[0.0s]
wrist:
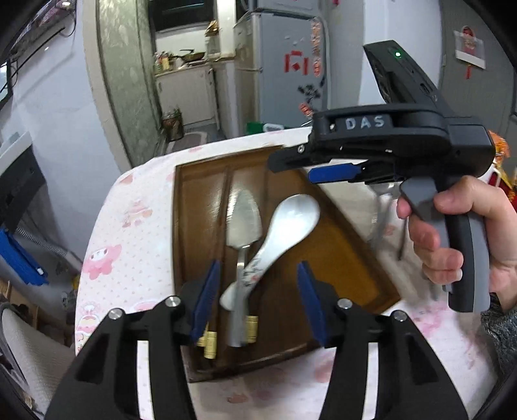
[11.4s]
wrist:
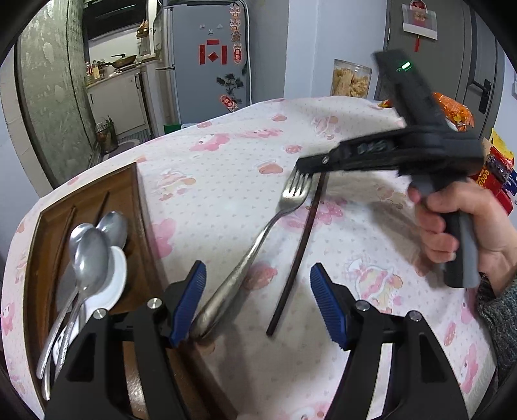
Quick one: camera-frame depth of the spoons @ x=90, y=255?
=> 0.111 meters
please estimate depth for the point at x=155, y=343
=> 0.051 meters
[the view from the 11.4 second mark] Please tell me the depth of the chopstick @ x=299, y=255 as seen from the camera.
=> 0.160 meters
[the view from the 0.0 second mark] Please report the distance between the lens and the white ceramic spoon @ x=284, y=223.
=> 0.195 meters
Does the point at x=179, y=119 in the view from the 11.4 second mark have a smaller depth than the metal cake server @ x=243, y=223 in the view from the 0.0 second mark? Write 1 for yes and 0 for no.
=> 0
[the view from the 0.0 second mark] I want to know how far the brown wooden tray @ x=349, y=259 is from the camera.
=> 0.176 meters
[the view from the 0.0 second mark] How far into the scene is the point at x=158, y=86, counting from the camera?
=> 1.585 meters
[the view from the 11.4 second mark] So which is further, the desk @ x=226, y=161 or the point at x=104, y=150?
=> the point at x=104, y=150
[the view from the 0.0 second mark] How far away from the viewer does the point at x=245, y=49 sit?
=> 0.749 meters
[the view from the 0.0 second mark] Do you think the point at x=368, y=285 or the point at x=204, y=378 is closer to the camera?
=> the point at x=204, y=378
